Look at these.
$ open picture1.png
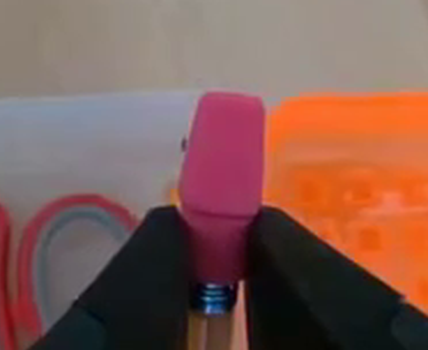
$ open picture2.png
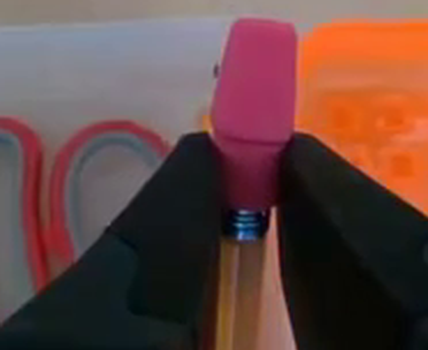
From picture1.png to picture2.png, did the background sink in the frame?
no

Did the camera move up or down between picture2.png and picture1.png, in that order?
up

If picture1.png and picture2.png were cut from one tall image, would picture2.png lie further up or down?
down

